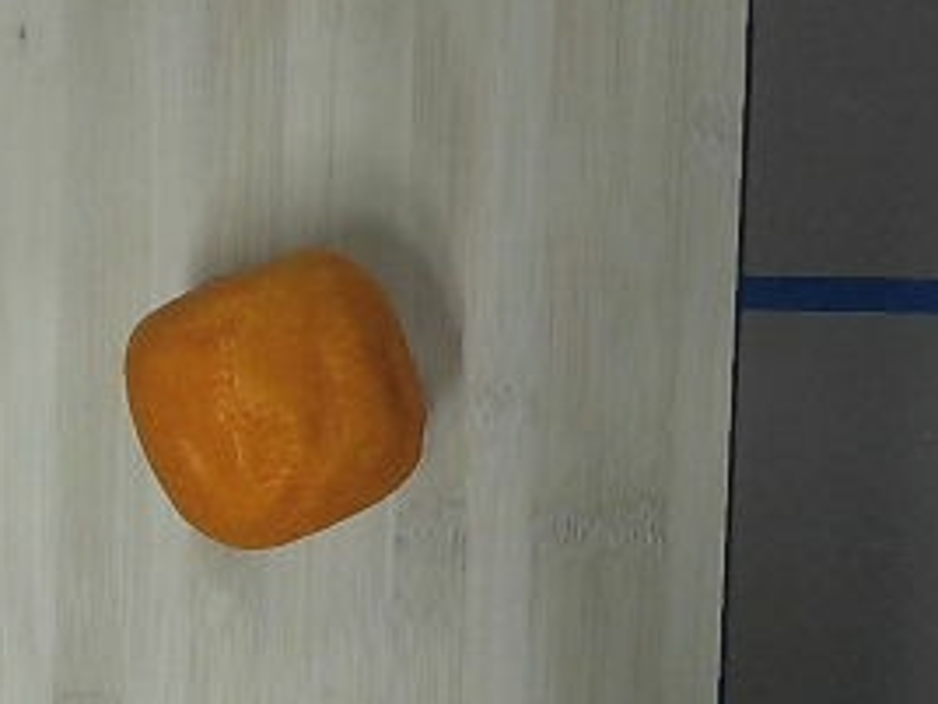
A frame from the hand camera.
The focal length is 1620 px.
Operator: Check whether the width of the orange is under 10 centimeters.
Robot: yep
